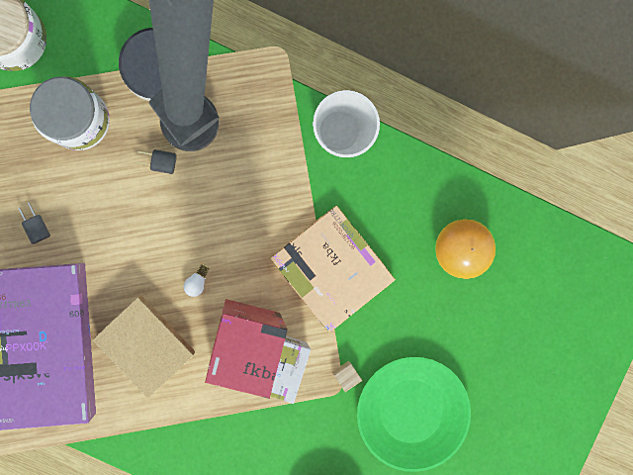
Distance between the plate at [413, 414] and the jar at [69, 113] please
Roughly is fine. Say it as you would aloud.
Two feet.

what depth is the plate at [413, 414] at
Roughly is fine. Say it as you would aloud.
Four feet.

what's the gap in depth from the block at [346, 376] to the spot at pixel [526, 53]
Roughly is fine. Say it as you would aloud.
One foot.

